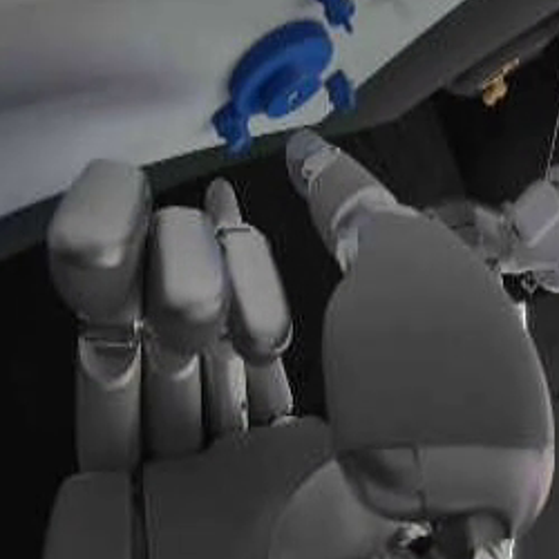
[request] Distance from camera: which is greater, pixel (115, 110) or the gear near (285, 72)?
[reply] The gear near (285, 72) is deeper.
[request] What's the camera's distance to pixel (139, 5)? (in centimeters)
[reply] Its depth is about 7.2 cm.
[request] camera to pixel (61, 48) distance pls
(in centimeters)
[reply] Maybe 6.7 cm.
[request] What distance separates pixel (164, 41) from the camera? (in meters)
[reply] Around 0.092 m.
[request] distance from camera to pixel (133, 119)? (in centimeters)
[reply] Its depth is about 12.5 cm.
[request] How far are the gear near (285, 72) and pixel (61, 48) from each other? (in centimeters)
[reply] Looks like 10.0 cm.
